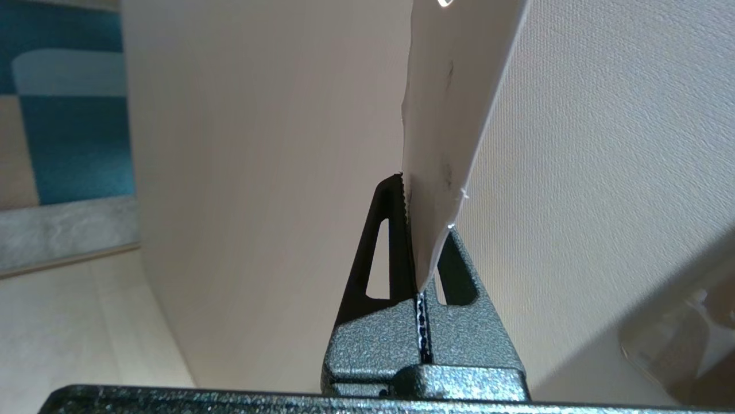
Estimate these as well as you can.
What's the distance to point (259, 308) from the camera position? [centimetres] 47.8 centimeters
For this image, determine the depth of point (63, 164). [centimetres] 126.3 centimeters
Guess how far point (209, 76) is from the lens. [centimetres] 45.7 centimeters
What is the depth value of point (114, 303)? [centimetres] 94.2 centimeters
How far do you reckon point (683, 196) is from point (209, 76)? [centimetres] 47.6 centimeters
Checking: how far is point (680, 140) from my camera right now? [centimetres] 13.8 centimeters
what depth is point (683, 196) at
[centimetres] 14.0 centimeters
